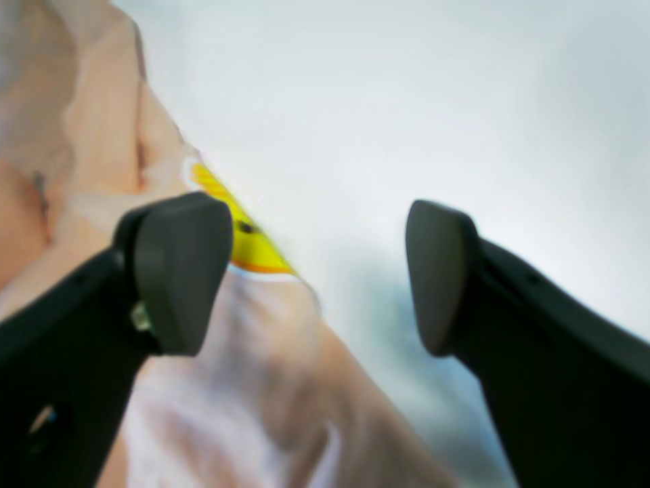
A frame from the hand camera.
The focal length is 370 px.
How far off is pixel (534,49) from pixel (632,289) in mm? Estimated: 102 mm.
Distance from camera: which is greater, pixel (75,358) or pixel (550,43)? Pixel (550,43) lies farther out.
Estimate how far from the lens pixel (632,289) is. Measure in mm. Around 139 mm.
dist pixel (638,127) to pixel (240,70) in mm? The distance is about 184 mm.
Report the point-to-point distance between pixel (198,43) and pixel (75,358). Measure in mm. Straight line: 210 mm.
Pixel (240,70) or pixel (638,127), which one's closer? I'd say pixel (638,127).
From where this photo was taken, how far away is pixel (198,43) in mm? 216 mm.
